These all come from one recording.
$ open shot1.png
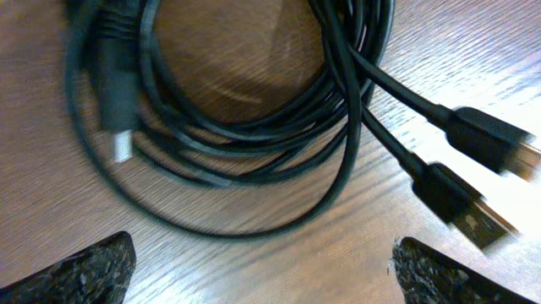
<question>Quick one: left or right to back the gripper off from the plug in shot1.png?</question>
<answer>Left</answer>
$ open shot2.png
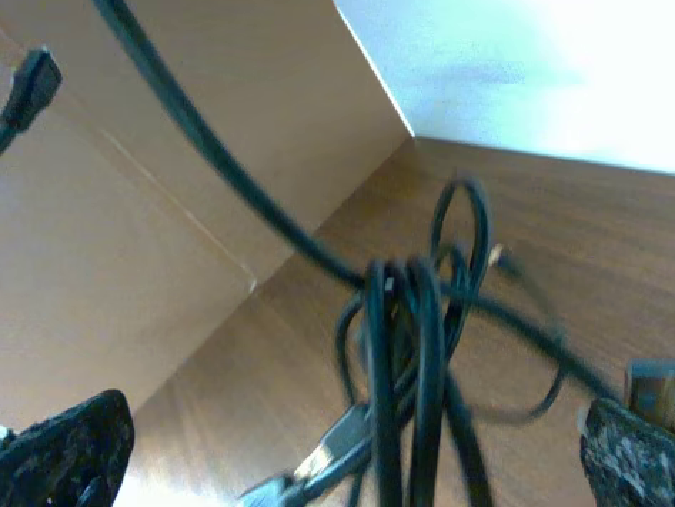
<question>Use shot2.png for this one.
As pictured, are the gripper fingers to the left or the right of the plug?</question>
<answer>Right</answer>
